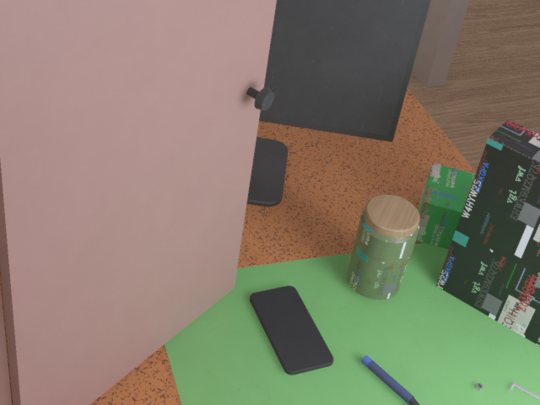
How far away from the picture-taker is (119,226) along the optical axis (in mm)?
992

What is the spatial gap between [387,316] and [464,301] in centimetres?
12.6

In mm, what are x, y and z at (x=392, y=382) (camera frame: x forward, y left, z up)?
(1219, -162, -238)

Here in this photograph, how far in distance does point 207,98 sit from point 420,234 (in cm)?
55.6

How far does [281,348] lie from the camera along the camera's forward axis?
124.3cm

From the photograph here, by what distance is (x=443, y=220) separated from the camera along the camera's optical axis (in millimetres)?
1414

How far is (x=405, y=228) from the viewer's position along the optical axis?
1259 millimetres

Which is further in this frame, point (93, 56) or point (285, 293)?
point (285, 293)

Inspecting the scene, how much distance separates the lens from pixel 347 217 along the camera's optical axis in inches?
58.14

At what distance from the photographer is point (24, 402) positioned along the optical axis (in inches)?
40.03

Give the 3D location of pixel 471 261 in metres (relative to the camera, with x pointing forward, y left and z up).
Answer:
(1.317, -0.287, -0.084)

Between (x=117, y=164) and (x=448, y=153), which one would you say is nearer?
(x=117, y=164)

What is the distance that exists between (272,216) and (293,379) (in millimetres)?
320

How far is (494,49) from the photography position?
331.7 centimetres

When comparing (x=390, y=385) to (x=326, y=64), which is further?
(x=326, y=64)

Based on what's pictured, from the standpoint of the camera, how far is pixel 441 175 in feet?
4.777

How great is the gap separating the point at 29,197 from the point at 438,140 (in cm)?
98.1
